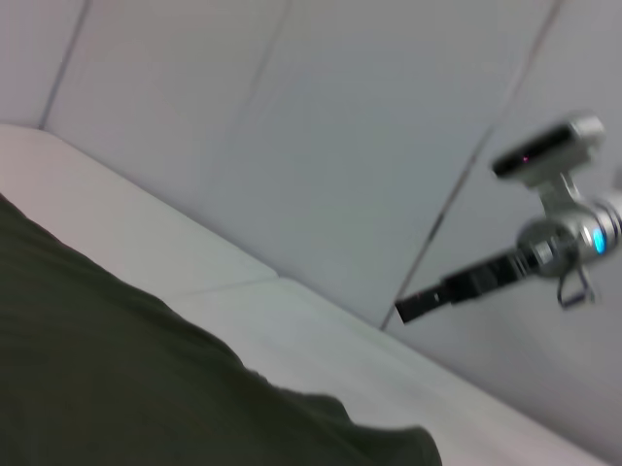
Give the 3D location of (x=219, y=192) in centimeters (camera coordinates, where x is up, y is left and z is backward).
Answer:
(7.4, 14.5, -100.5)

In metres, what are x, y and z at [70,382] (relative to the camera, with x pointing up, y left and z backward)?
(-0.110, 0.174, -0.446)

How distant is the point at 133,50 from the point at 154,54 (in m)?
0.044

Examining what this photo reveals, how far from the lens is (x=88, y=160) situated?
1.079 meters

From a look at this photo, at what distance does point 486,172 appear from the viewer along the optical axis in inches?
32.99

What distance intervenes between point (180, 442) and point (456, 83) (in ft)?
2.083

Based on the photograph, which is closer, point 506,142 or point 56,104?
point 506,142

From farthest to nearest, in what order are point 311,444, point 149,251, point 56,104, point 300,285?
point 56,104 > point 300,285 > point 149,251 > point 311,444

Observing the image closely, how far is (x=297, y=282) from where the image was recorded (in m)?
0.947

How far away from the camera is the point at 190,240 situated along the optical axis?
2.965 ft

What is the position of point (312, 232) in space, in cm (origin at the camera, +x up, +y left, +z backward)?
(0.6, -1.3, -94.1)

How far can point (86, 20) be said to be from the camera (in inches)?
42.79

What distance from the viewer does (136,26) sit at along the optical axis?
1.051m

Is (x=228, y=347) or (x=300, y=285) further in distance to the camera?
(x=300, y=285)

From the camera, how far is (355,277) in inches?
36.06

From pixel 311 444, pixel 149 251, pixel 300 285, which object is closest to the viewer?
pixel 311 444

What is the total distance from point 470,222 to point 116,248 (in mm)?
485

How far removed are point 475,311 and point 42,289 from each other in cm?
57.3

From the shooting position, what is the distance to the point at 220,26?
993 mm

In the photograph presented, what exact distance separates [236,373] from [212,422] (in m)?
0.082

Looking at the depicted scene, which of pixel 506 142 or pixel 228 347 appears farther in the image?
pixel 506 142

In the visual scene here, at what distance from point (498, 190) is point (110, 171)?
666 millimetres

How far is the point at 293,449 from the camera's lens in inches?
19.12
